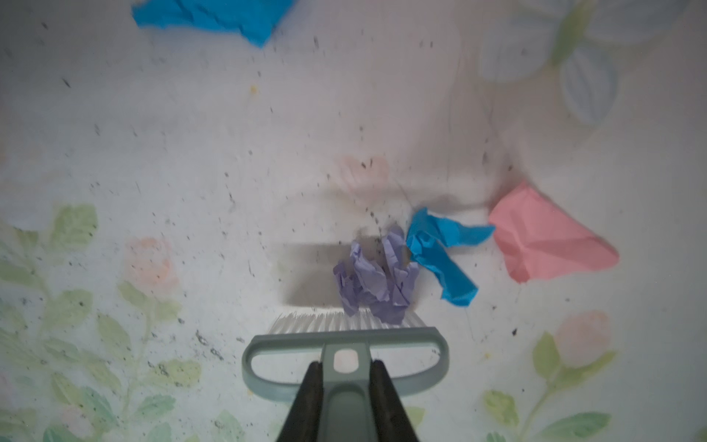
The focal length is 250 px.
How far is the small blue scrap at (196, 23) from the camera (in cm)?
14.5
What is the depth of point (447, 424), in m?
0.213
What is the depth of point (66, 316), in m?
0.211
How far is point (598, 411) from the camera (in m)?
0.200
